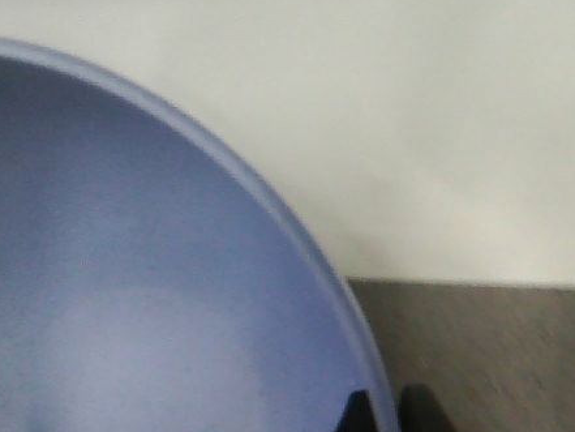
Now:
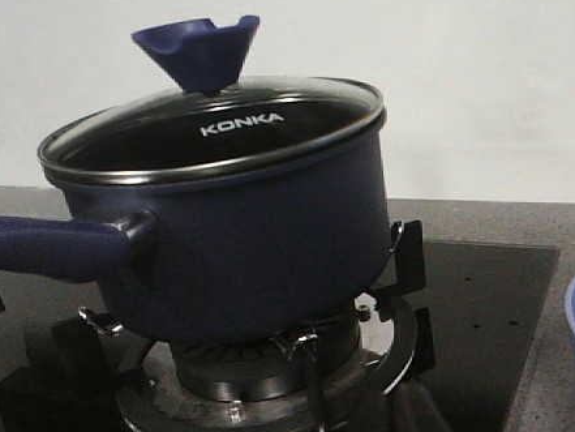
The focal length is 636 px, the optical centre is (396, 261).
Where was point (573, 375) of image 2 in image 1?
out of view
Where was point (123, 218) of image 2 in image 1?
out of view
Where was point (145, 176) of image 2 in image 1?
out of view
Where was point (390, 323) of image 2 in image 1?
out of view
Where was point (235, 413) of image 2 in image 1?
out of view
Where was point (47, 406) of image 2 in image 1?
out of view
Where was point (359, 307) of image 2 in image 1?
out of view
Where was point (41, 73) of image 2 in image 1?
out of view
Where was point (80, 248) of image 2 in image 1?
out of view
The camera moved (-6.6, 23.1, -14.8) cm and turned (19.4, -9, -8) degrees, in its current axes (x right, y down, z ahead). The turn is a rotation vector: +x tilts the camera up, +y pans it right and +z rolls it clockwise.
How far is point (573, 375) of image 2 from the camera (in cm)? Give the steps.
Same point in image 1: out of view, so can't triangulate
Estimated depth ≈ 36.0 cm
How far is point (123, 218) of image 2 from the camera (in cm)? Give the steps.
Same point in image 1: out of view, so can't triangulate
Estimated depth ≈ 26.2 cm
